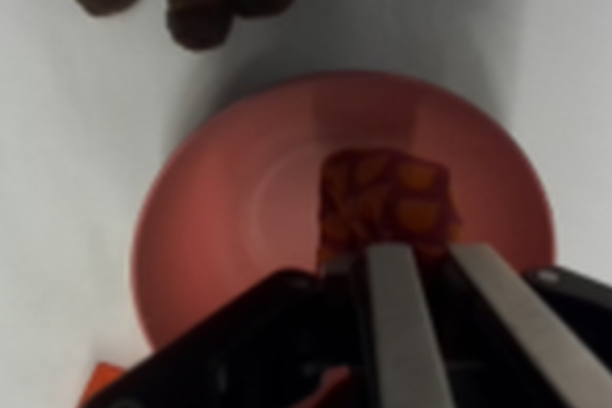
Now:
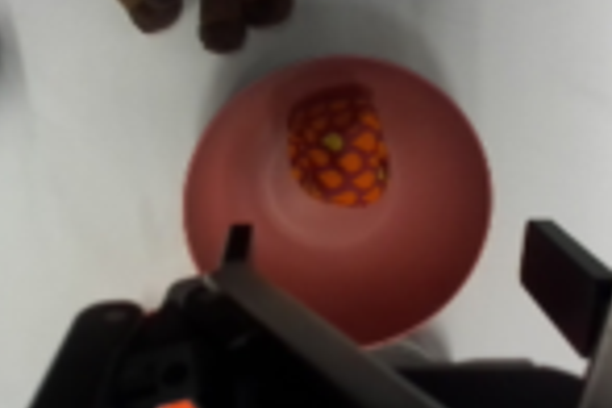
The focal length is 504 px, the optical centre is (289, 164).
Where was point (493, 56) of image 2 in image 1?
[558, 68]
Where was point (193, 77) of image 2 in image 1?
[160, 78]
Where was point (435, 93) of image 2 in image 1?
[491, 128]
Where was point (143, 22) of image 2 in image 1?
[89, 2]
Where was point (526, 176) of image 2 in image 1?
[583, 222]
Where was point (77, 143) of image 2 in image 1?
[5, 159]
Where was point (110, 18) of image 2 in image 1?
out of view
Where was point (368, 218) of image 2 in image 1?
hidden
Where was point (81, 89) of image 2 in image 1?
[9, 89]
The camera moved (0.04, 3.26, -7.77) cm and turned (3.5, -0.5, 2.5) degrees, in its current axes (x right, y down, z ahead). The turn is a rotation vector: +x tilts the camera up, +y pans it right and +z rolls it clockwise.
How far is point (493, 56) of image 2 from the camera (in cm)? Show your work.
In image 1: (558, 68)
Lens distortion: small
Corrected for the turn = (558, 68) rotated by (-3.5, 0.5, -2.5) degrees = (557, 88)
Shift in x = 557 - 493 = 64 px
Pixels from centre = 557 - 289 = 268 px
Depth = (focal length * move right - pixels from centre * move ahead) / shift = (504 * 0.04 - 268 * (-7.77)) / 64 = (20.16 - (-2082.36)) / 64 = 2102.52 / 64 = 32.9 cm
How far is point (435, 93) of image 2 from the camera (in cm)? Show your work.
In image 1: (491, 128)
Lens distortion: small
Corrected for the turn = (491, 128) rotated by (-3.5, 0.5, -2.5) degrees = (494, 150)
Shift in x = 494 - 435 = 59 px
Pixels from centre = 494 - 289 = 205 px
Depth = (focal length * move right - pixels from centre * move ahead) / shift = (504 * 0.04 - 205 * (-7.77)) / 59 = (20.16 - (-1592.85)) / 59 = 1613.01 / 59 = 27.3 cm
